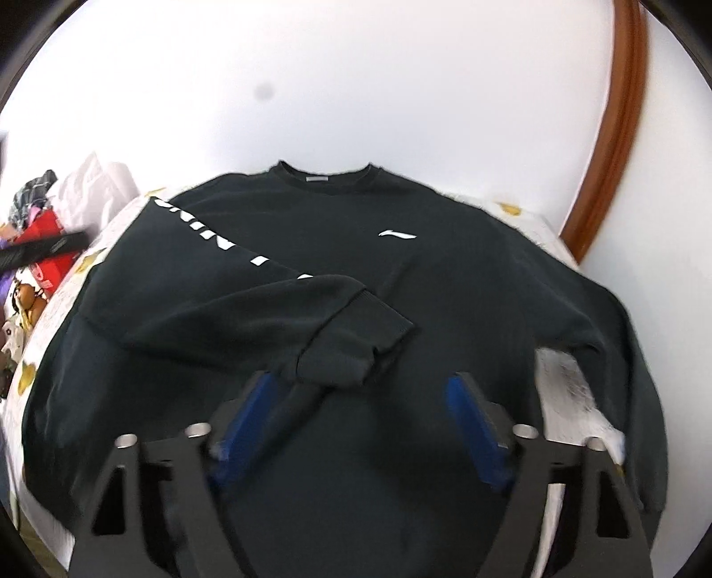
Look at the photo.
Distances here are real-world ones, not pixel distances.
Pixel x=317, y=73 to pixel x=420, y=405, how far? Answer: Looks like 17.7 in.
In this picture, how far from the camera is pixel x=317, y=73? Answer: Its depth is about 11.8 in.
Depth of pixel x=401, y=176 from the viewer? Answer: Somewhere near 15.6 in.
